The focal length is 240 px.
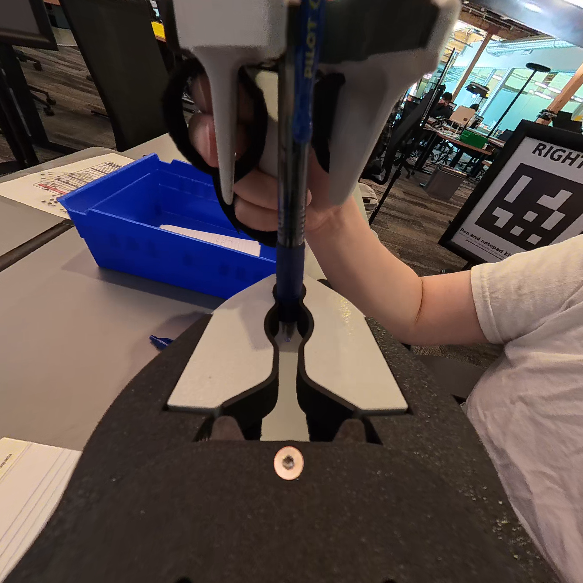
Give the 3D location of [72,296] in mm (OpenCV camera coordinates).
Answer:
(-274, 7, 306)

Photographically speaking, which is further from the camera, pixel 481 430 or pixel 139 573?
pixel 481 430

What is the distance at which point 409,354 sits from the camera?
8.0 centimetres

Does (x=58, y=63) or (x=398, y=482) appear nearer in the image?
(x=398, y=482)

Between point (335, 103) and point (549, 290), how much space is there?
12.18 inches

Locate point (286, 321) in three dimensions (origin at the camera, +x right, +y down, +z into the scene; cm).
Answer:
(-0.2, 1.4, 11.3)

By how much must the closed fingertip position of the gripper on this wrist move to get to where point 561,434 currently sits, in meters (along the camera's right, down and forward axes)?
(0.252, 0.140, 0.082)

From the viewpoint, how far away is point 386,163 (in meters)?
1.976

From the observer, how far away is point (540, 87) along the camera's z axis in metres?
4.640

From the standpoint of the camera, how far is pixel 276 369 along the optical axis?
0.243 feet

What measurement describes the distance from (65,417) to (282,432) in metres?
0.202

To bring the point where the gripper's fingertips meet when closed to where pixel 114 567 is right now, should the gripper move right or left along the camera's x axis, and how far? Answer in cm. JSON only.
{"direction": "left", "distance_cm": 2.6}

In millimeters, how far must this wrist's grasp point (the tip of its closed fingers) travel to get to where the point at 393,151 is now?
2183

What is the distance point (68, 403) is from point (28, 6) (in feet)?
2.852

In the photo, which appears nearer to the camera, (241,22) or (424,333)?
(241,22)

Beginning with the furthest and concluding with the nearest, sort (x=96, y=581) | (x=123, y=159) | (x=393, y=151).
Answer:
1. (x=393, y=151)
2. (x=123, y=159)
3. (x=96, y=581)

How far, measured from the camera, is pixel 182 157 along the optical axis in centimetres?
76.3

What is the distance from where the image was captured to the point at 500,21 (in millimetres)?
4692

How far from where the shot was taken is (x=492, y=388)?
0.986 ft

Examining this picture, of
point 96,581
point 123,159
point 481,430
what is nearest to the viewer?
point 96,581

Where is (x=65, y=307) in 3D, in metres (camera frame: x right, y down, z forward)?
(-0.272, 0.020, 0.294)

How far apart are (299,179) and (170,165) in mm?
459

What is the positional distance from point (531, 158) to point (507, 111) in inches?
257.74

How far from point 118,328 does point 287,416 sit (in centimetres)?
22.5

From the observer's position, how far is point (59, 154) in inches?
73.55

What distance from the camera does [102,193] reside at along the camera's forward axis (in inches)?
13.06

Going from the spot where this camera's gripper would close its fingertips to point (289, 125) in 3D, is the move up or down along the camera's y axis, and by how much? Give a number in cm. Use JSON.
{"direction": "up", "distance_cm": 3.8}
